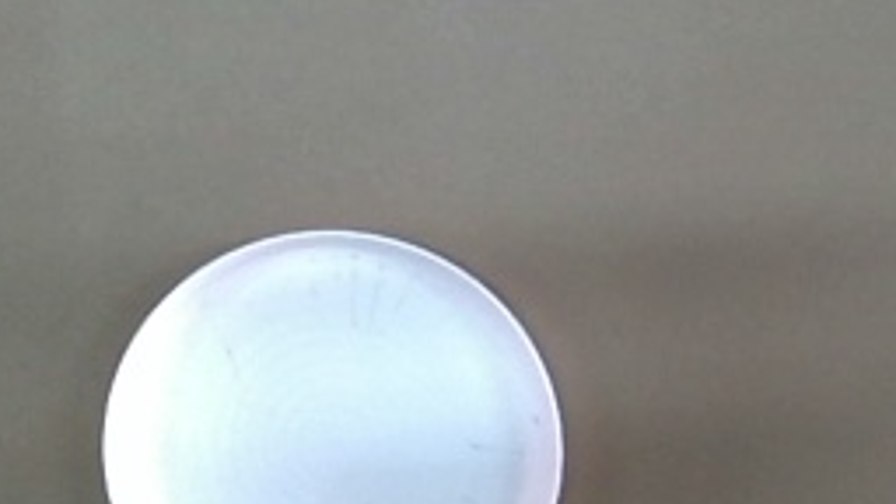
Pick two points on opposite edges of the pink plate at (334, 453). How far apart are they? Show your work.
True span: about 18.6 cm
Edges: (103, 451), (561, 451)
Span in pixels = 561 - 103 = 458 px
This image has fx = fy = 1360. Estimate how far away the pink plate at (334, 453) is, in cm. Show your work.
Depth = focal length * true span / span in pixels = 1360 * 18.6 / 458 = 55.2 cm
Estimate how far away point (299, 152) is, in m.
0.540
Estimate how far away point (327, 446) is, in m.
0.561
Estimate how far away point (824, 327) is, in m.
0.558
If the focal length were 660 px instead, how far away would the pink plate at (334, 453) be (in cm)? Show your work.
Depth = focal length * true span / span in pixels = 660 * 18.6 / 458 = 26.8 cm
